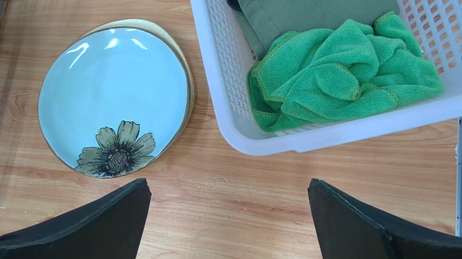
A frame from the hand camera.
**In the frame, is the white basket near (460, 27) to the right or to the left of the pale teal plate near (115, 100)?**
Right

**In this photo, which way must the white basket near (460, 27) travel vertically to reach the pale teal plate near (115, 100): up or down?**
Down

